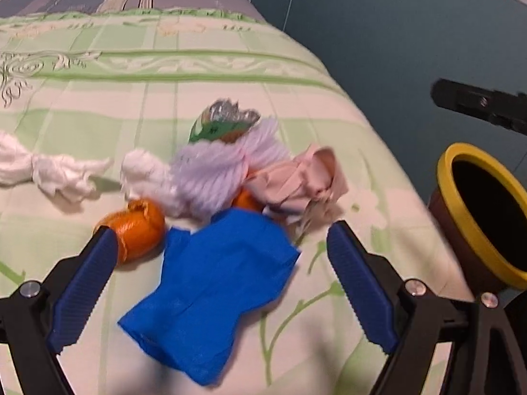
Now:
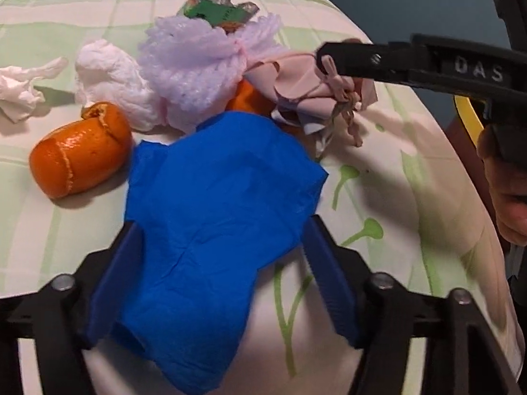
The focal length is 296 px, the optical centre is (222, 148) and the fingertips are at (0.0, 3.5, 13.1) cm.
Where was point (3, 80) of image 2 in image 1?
[64, 173]
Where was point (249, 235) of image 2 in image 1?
[240, 293]
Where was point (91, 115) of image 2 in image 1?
[136, 208]
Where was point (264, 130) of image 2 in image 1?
[256, 223]
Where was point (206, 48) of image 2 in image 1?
[218, 164]
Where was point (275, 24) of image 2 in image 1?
[272, 128]
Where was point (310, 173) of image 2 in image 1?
[286, 253]
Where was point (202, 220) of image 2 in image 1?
[208, 282]
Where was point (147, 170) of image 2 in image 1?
[176, 250]
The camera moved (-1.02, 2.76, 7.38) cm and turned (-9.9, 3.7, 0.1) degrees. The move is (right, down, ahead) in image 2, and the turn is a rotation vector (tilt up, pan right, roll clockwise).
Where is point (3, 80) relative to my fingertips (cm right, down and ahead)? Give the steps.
Match in image 1: (64, 173)
Lens distortion: too large to triangulate
Depth by eye: about 16.1 cm
Right of the camera: about -15.3 cm
Down from the camera: about -4.7 cm
From the fingertips = (right, down, depth) - fingertips = (-15.3, -4.7, 16.1) - (0.0, 3.5, 13.1) = (-15.3, -8.2, 3.0) cm
If I closed now, would that point be between the fingertips? no
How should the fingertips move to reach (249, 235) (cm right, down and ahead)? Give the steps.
Match in image 1: (240, 293)
Lens distortion: too large to triangulate
Depth by eye: about 11.1 cm
Right of the camera: about 1.1 cm
Down from the camera: about 3.4 cm
From the fingertips = (right, down, depth) - fingertips = (1.1, 3.4, 11.1) - (0.0, 3.5, 13.1) = (1.1, -0.1, -2.0) cm
If I closed now, would that point be between the fingertips? yes
